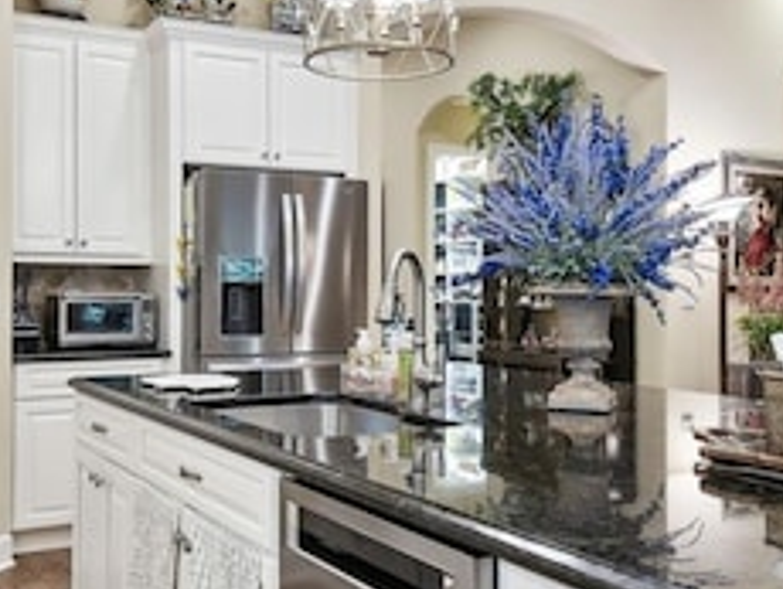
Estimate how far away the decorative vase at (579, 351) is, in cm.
239.3
